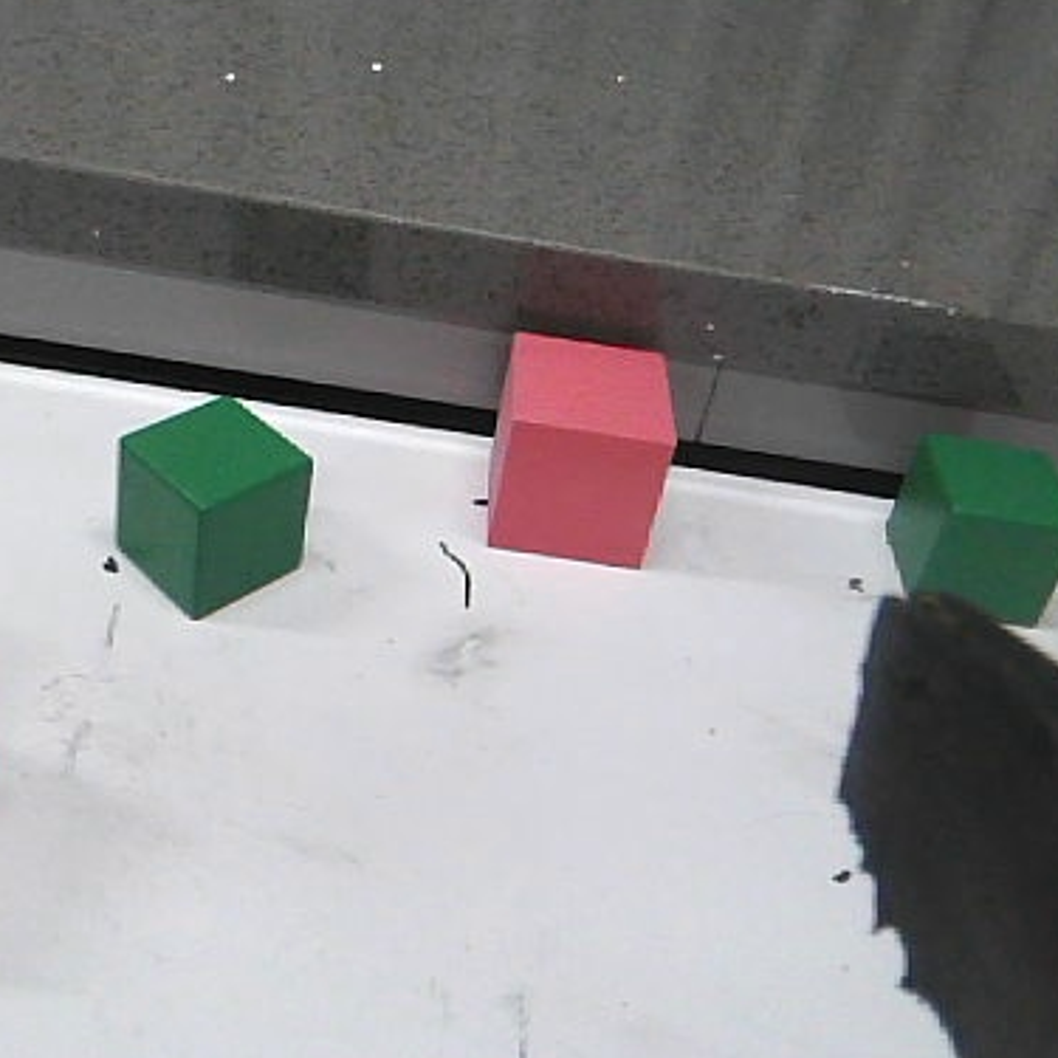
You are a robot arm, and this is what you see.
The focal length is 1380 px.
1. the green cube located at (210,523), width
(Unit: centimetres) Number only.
7.5
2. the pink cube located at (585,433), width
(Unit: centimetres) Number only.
6.2
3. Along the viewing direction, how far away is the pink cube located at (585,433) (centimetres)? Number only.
48.6
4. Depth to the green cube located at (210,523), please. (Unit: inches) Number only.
17.6
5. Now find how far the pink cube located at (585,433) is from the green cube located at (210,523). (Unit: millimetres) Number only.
135
